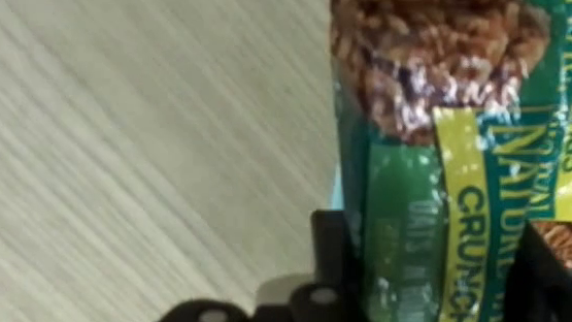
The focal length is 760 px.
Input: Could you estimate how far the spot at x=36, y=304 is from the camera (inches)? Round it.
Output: Roughly 9 inches.
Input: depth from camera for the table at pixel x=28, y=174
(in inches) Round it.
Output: Roughly 9 inches.
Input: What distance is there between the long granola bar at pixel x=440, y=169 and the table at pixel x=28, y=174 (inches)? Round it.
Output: Roughly 5 inches.
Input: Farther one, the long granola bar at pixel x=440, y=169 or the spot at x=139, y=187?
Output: The spot at x=139, y=187.
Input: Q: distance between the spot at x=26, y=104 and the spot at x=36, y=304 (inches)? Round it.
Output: Roughly 3 inches.
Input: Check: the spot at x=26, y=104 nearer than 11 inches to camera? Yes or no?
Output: Yes.
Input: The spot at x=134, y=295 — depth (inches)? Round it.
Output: Roughly 10 inches.
